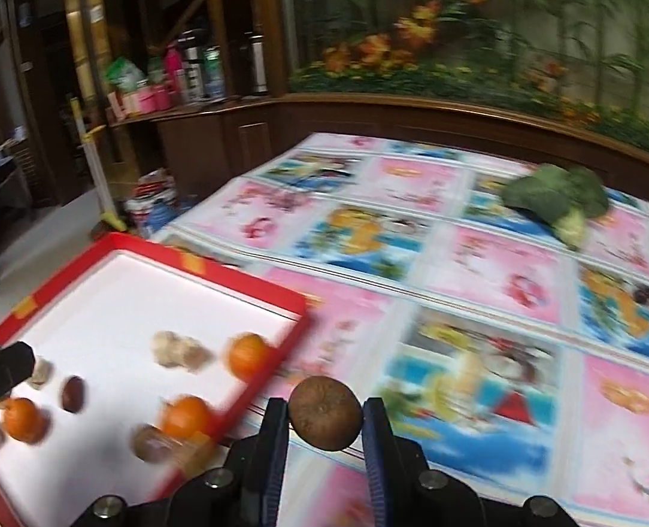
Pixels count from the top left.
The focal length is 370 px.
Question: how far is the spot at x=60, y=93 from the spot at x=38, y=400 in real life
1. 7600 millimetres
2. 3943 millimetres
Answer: 2. 3943 millimetres

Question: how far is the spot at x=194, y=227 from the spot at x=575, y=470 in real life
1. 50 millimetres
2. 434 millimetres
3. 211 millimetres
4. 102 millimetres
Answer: 2. 434 millimetres

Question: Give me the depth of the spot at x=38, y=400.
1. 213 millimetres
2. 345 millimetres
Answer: 1. 213 millimetres

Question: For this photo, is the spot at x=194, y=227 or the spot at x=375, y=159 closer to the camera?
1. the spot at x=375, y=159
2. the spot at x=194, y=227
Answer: 2. the spot at x=194, y=227

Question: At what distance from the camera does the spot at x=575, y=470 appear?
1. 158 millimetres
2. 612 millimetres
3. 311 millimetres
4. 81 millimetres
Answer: 1. 158 millimetres

